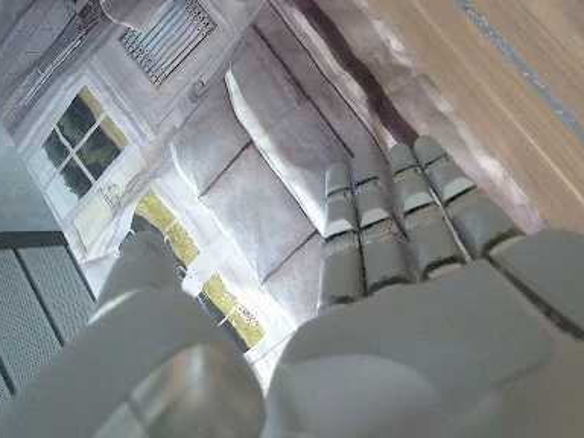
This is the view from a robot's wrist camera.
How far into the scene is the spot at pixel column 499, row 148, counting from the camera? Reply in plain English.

Around 452 mm.

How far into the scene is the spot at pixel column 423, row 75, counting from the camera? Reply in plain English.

Around 551 mm.

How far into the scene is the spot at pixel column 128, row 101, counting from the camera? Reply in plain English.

Around 819 mm.

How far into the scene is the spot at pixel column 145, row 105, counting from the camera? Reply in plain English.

Around 806 mm.

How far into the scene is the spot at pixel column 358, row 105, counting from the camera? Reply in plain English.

Around 569 mm.

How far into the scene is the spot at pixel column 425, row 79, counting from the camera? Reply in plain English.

Around 549 mm.

